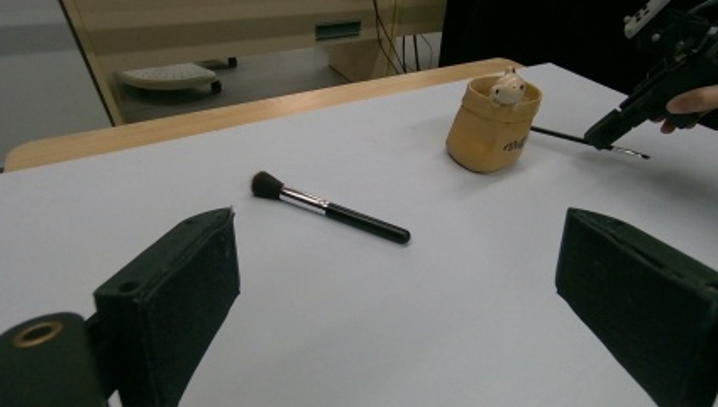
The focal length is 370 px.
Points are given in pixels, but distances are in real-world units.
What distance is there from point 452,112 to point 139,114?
64.13 inches

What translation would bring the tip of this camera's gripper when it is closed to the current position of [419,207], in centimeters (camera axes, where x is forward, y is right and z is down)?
(22.3, 4.5, -0.3)

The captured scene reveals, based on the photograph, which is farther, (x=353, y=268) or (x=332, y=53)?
(x=332, y=53)

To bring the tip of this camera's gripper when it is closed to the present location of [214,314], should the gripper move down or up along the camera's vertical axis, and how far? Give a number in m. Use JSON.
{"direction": "down", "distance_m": 0.018}

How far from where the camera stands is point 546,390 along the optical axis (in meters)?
0.22

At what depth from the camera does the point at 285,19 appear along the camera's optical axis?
1.44m

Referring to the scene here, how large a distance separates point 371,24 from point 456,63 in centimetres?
41.1

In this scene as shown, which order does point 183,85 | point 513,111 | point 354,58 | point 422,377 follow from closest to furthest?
point 422,377
point 513,111
point 183,85
point 354,58

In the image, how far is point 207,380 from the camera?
208mm

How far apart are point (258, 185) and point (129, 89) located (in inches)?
75.23

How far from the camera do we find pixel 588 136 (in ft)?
1.34

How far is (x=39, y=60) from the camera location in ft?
3.51

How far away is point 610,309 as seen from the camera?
7.9cm

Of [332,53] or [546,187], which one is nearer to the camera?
[546,187]

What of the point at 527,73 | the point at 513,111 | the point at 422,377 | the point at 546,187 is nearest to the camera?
the point at 422,377

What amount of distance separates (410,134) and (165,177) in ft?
0.88

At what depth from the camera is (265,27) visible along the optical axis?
1418 mm

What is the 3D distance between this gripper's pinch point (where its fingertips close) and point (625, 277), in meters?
0.06

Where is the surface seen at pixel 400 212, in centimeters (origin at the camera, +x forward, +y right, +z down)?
(33.0, 3.6, 0.9)

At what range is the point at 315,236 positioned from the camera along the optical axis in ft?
0.98

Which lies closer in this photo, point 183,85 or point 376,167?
point 376,167

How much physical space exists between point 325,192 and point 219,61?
2115 mm

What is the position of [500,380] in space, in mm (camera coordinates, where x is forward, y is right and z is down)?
(219, 84, 106)

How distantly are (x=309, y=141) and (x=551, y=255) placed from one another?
26.5 cm

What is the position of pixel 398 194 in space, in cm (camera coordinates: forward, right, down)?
(35.0, 3.7, -0.8)

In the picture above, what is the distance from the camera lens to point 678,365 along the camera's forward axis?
64 mm

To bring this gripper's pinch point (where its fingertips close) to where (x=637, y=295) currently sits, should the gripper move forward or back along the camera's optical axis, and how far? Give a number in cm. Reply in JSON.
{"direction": "back", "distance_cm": 4.2}
